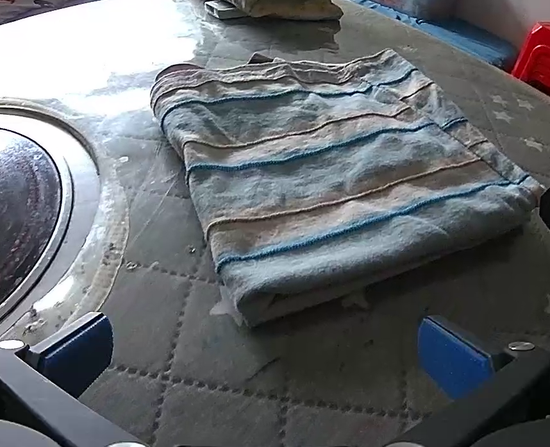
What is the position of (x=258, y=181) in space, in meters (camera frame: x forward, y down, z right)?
(0.267, -0.024, -0.009)

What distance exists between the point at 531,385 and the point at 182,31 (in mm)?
489

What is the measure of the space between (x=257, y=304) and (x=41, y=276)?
0.116 metres

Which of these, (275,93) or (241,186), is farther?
(275,93)

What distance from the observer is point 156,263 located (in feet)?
0.791

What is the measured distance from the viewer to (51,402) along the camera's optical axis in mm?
73

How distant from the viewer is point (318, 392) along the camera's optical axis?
0.196 m

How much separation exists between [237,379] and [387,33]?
1.594ft

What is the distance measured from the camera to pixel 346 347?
215 millimetres

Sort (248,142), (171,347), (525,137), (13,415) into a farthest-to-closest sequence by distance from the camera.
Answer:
1. (525,137)
2. (248,142)
3. (171,347)
4. (13,415)

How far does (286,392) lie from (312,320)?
42 mm

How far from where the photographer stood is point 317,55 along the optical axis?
454mm

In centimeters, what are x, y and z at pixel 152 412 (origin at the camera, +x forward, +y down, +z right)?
(18.0, 7.8, -5.0)

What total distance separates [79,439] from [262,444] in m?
0.127

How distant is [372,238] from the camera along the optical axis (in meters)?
0.240

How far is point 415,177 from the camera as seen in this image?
0.273m

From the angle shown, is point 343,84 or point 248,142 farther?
point 343,84

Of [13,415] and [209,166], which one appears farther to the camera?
[209,166]

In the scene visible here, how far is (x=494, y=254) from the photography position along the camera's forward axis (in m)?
0.270

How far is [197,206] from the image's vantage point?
0.250m

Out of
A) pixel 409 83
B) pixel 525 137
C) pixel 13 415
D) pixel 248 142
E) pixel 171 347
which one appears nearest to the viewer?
pixel 13 415

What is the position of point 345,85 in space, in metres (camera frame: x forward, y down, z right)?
(0.361, -0.109, 0.056)

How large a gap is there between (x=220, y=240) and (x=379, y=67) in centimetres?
22.5
